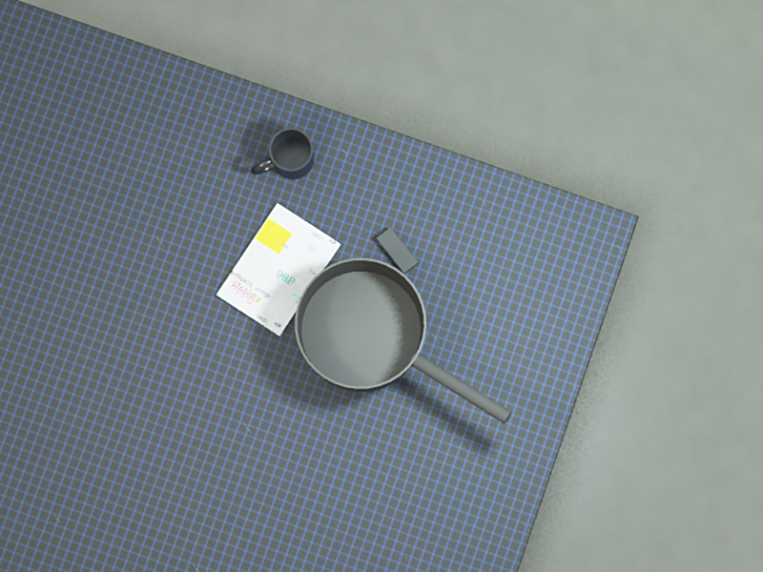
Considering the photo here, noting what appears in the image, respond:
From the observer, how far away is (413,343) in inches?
119.91

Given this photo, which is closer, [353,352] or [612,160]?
[353,352]

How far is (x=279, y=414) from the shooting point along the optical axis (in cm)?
303.6

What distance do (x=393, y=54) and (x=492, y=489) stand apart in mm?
1151

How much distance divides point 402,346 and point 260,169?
358 mm

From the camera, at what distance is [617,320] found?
3.791m

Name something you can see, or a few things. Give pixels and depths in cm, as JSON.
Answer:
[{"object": "pot", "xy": [371, 331], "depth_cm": 304.8}, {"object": "book", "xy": [278, 269], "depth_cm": 305.4}]

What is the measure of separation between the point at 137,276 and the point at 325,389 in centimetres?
34.8

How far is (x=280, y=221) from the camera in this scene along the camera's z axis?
3.063 meters

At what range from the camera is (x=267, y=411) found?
3036 mm

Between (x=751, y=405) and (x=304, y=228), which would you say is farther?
(x=751, y=405)

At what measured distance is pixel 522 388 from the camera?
9.979ft

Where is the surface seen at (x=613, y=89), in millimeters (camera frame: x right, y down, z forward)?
(463, -392, 3848)

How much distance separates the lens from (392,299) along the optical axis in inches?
120.24

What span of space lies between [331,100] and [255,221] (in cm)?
82.2

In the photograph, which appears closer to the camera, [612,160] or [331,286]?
[331,286]

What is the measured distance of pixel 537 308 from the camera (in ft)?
10.030

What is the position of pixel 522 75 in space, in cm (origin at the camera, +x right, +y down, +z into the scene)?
(28.0, -41.9, 385.1)
